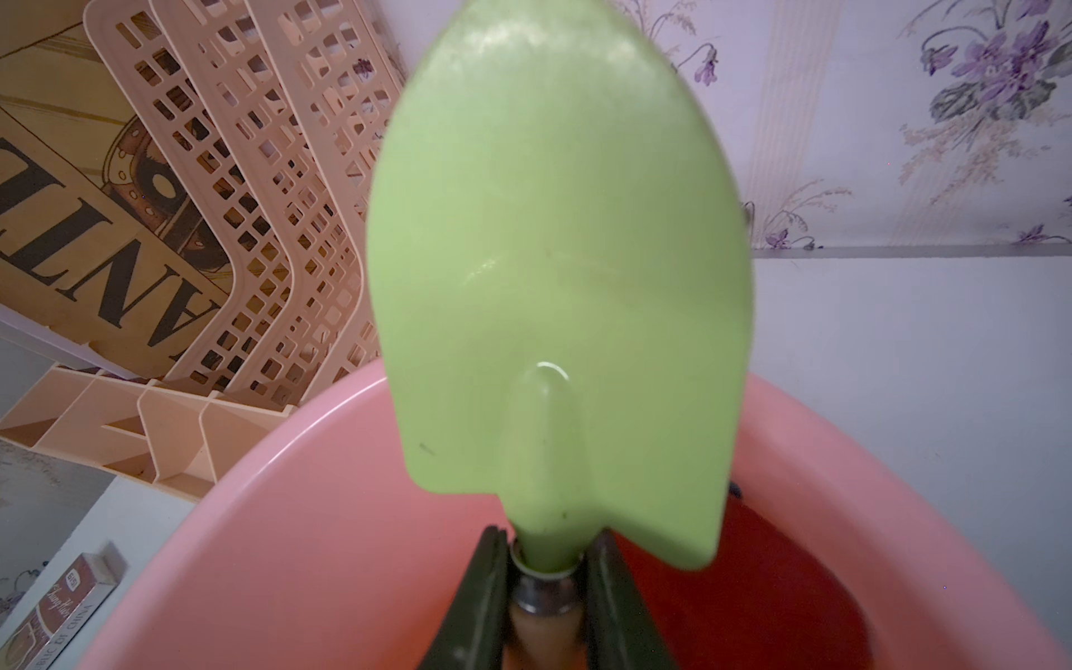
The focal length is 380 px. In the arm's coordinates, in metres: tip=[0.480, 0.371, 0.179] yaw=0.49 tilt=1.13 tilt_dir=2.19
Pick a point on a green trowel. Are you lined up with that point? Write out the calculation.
Green trowel: at (560, 273)
Spot straight below the gripper: (542, 547)
Offset right in the picture ≈ 0.018 m
Offset up in the picture ≈ 0.028 m
Picture right, in the arm's axes = (cos(yaw), sin(yaw)) = (cos(0.49), sin(0.49)) = (0.882, 0.471)
Picture up, in the arm's axes = (-sin(yaw), cos(yaw)) = (-0.471, 0.882)
Move = offset right * picture right + offset up * picture up = 0.018 * (0.882, 0.471) + 0.028 * (-0.471, 0.882) = (0.003, 0.033) m
New position = tip + move = (0.480, 0.371) + (0.003, 0.033) = (0.483, 0.404) m
Length of the move = sqrt(0.003^2 + 0.033^2) = 0.033 m
Lined up (within 0.02 m)? 0.033 >= 0.02, so no
